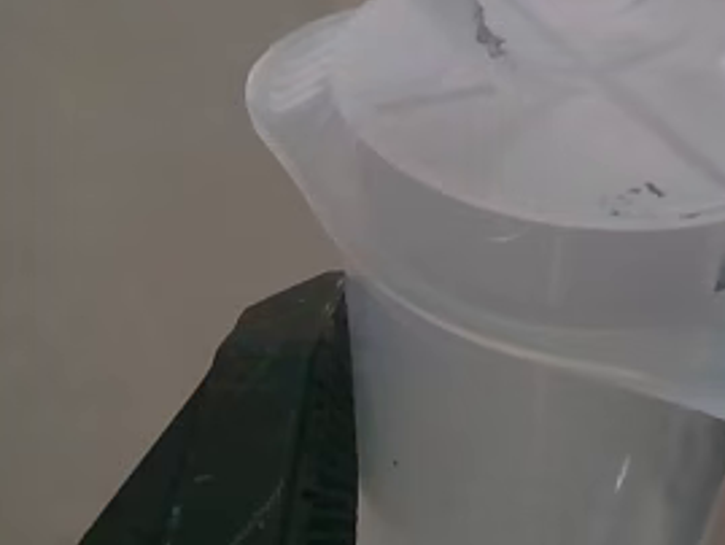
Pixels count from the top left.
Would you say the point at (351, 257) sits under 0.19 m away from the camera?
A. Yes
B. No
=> A
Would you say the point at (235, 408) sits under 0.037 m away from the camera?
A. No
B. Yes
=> A
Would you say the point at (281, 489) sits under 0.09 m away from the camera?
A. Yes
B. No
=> A
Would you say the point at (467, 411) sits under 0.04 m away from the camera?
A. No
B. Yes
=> A
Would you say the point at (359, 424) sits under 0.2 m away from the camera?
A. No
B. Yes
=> B
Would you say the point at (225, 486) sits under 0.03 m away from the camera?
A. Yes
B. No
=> B
